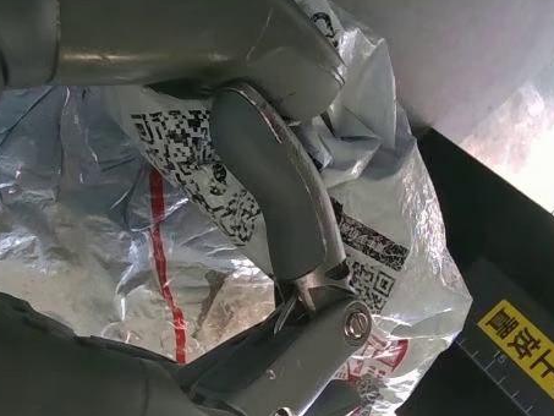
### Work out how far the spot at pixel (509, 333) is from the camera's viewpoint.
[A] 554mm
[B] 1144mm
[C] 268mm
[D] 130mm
C

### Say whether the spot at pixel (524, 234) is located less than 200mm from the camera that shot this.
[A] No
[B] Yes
A

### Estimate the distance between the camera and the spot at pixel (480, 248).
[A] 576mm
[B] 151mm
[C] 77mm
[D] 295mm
D

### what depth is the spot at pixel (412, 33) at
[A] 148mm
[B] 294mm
B

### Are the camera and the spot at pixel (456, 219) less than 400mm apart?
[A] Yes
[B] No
A

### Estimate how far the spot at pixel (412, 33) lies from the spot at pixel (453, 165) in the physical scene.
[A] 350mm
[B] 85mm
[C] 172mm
B

